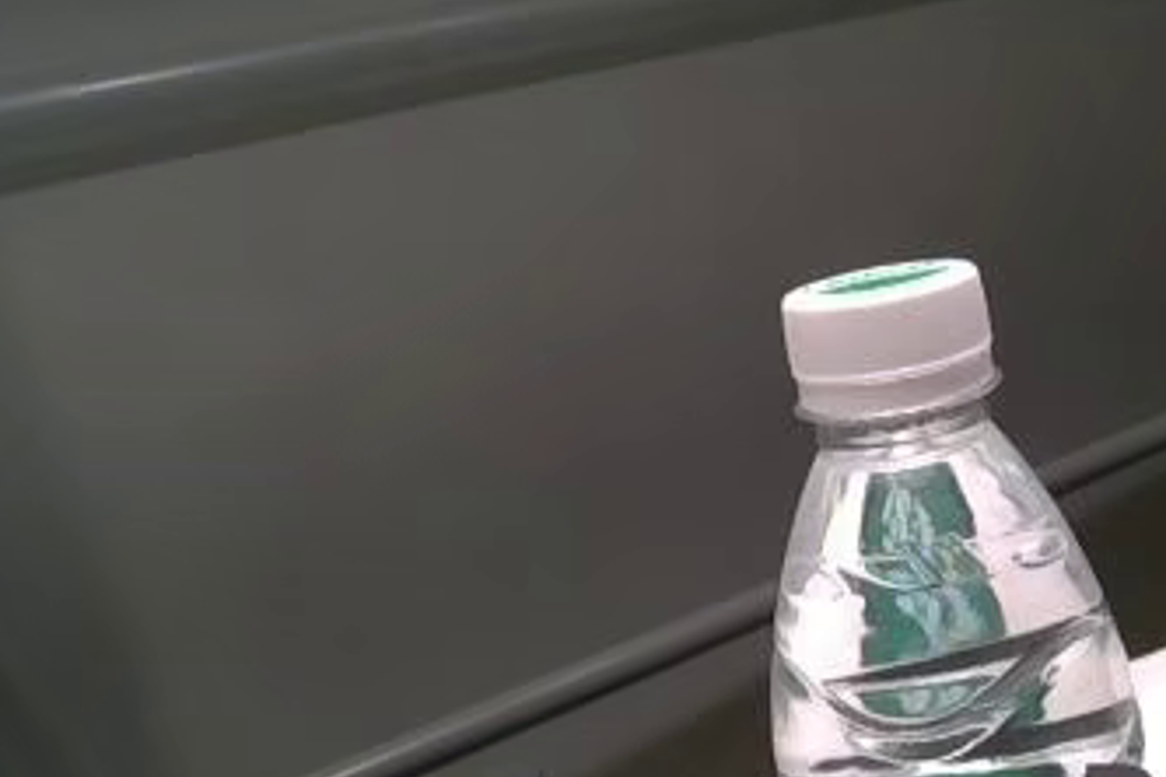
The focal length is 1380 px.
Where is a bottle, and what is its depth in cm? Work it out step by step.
Location: (947, 645)
Edges: (773, 696), (1129, 678)
Span in the image = sqrt((1129 - 773)^2 + (696 - 678)^2) = 356 px
Actual span ≈ 5.7 cm
Depth = focal length * actual span / span in the image = 1380 * 5.7 / 356 = 22.1 cm
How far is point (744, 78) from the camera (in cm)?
91.8
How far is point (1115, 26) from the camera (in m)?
1.07
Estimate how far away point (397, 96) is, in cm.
66.4
